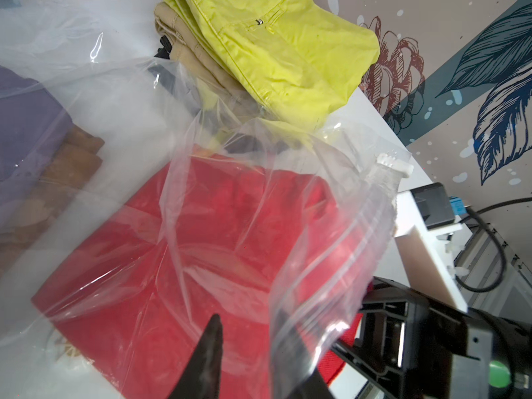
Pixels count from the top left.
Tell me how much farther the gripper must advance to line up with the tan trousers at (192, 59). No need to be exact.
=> about 31 centimeters
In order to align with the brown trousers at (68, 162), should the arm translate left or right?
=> left
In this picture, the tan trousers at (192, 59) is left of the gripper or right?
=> left
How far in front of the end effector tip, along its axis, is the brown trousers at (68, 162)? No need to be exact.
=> about 19 centimeters
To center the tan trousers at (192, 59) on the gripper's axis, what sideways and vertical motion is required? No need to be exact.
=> 8 centimeters left; 11 centimeters up
